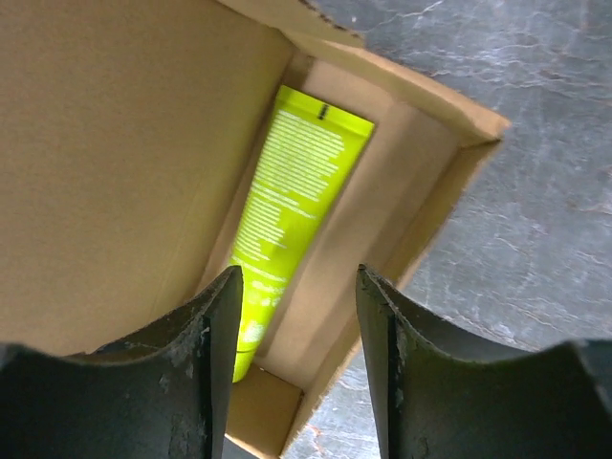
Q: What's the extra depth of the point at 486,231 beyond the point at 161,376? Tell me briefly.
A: 11.6 cm farther.
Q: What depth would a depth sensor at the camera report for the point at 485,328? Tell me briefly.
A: Depth: 19.4 cm.
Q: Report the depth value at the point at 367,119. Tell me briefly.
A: Maybe 17.4 cm.
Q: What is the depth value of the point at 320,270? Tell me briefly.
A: The point at 320,270 sits about 20.4 cm away.
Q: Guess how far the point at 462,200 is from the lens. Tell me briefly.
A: Roughly 17.7 cm.
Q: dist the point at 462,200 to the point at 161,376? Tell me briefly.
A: 15.6 cm
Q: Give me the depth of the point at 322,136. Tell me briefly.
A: It's roughly 16.6 cm from the lens.
